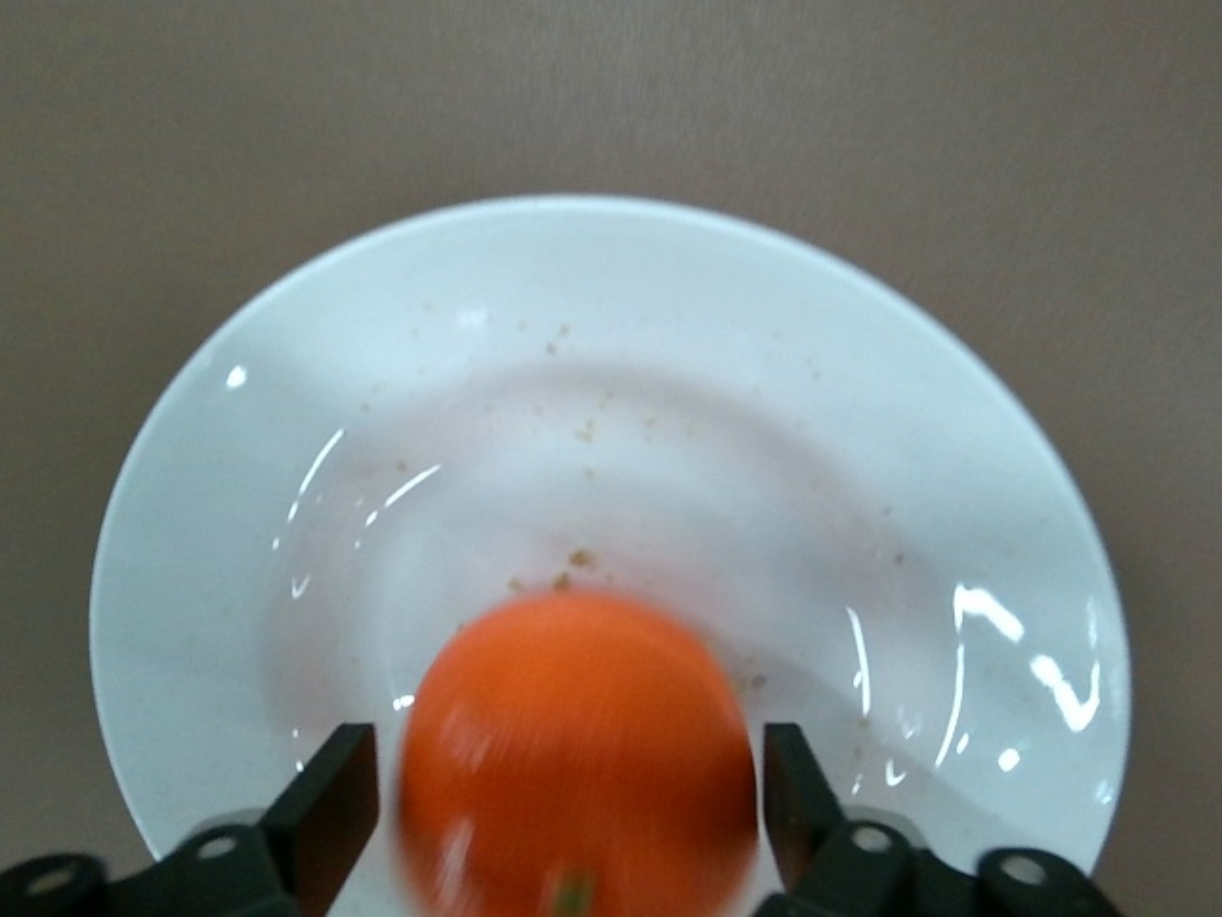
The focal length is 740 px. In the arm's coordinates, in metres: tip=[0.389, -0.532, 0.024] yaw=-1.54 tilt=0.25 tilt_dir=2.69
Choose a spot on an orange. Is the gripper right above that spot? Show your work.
Orange: pixel (579, 772)
Where the gripper would land: (590, 669)
Offset right in the picture ≈ 0.009 m
Offset up in the picture ≈ 0.023 m (measured parallel to the ground, though from here the point appears below the landing spot)
Picture right, in the arm's axes = (cos(yaw), sin(yaw)) = (cos(-1.54), sin(-1.54)) = (0.031, -1.000)
Picture up, in the arm's axes = (-sin(yaw), cos(yaw)) = (1.000, 0.031)
Move = offset right * picture right + offset up * picture up = 0.009 * (0.031, -1.000) + 0.023 * (1.000, 0.031) = (0.023, -0.008) m
New position = tip + move = (0.389, -0.532) + (0.023, -0.008) = (0.412, -0.540) m
Length of the move = sqrt(0.023^2 + (-0.008)^2) = 0.024 m
Lined up (within 0.02 m)? 0.024 >= 0.02, so no
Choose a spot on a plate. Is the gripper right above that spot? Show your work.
Plate: pixel (663, 402)
Where the gripper would land: (590, 669)
Offset right in the picture ≈ 0.019 m
Offset up in the picture ≈ 0.071 m
Picture right, in the arm's axes = (cos(yaw), sin(yaw)) = (cos(-1.54), sin(-1.54)) = (0.031, -1.000)
Picture up, in the arm's axes = (-sin(yaw), cos(yaw)) = (1.000, 0.031)
Move = offset right * picture right + offset up * picture up = 0.019 * (0.031, -1.000) + 0.071 * (1.000, 0.031) = (0.072, -0.017) m
New position = tip + move = (0.389, -0.532) + (0.072, -0.017) = (0.461, -0.549) m
Length of the move = sqrt(0.072^2 + (-0.017)^2) = 0.074 m
Lined up (within 0.02 m)? 0.074 >= 0.02, so no
